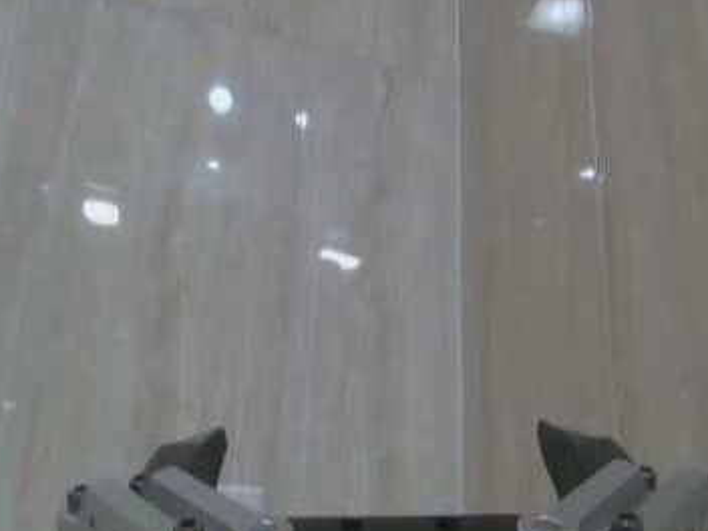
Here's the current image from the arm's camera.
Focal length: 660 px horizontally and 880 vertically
What is the true 3D distance from pixel (159, 344) to pixel (63, 93)?
Answer:
approx. 216 mm
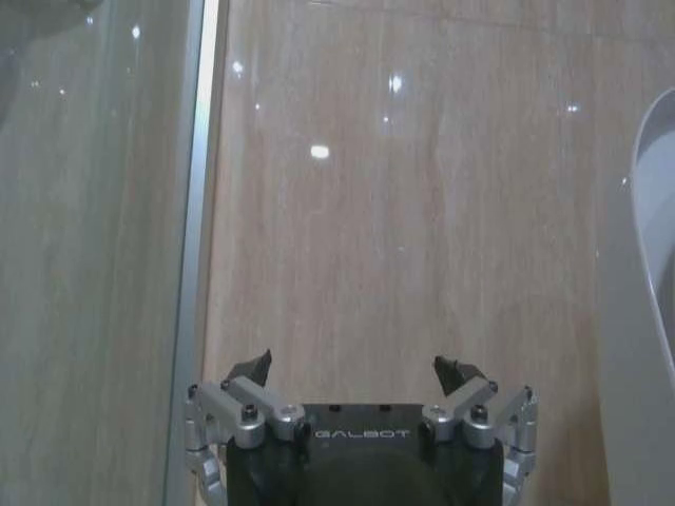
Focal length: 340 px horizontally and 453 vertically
What is the true 3D distance from pixel (642, 267) to pixel (84, 108)?
Answer:
approx. 670 mm
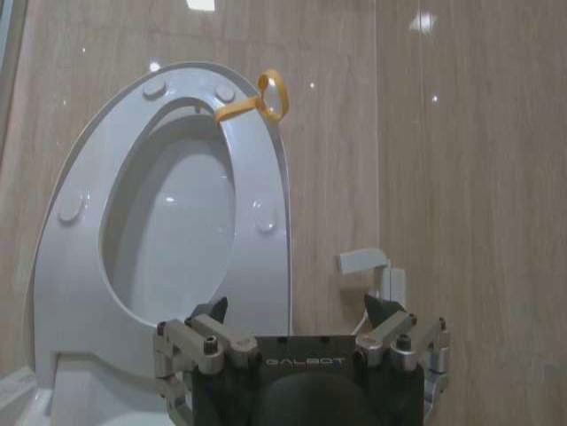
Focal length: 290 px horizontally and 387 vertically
What is the true 3D distance from pixel (329, 282) to pixel (528, 129)?
Answer:
approx. 499 mm
